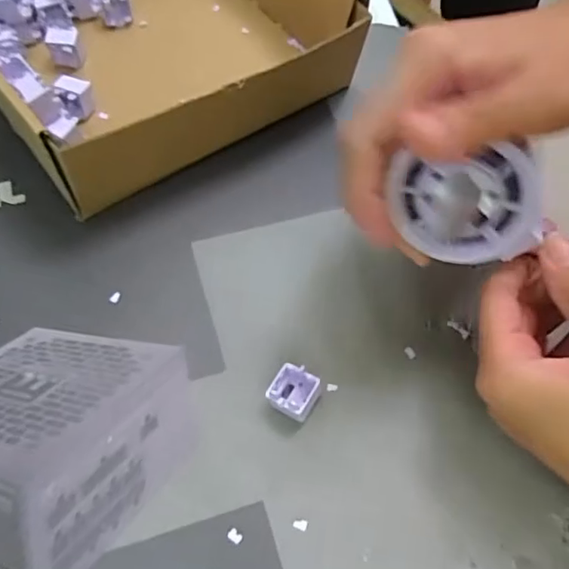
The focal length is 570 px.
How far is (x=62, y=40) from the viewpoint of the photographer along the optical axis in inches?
14.25

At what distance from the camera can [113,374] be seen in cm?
27.9

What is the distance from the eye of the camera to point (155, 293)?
0.300 meters

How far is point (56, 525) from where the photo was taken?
0.801ft

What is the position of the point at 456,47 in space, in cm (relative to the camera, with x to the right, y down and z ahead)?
(6.3, -8.7, 20.7)

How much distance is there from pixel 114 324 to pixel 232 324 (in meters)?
0.060

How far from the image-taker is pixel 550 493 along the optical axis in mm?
256

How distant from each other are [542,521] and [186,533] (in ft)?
0.518

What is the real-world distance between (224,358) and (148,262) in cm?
6.9

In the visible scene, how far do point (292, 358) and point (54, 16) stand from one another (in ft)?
0.955

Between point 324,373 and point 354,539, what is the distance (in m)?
0.077

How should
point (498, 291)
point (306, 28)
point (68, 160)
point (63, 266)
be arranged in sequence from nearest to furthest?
point (498, 291)
point (68, 160)
point (63, 266)
point (306, 28)

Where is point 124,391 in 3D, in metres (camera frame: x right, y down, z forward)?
(-0.077, 0.052, 0.275)

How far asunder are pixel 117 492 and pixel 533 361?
0.607ft

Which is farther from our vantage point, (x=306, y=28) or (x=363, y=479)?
(x=306, y=28)

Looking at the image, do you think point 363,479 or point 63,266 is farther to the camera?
point 63,266

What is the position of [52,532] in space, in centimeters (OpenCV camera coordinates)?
(-9.9, 10.6, 24.3)

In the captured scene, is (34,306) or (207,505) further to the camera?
(34,306)

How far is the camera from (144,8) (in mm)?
402

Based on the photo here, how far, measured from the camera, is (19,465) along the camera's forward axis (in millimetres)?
255

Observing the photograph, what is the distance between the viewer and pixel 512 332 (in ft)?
0.757

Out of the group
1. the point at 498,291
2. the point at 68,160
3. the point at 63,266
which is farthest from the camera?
the point at 63,266

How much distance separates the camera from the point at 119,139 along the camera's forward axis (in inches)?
10.93
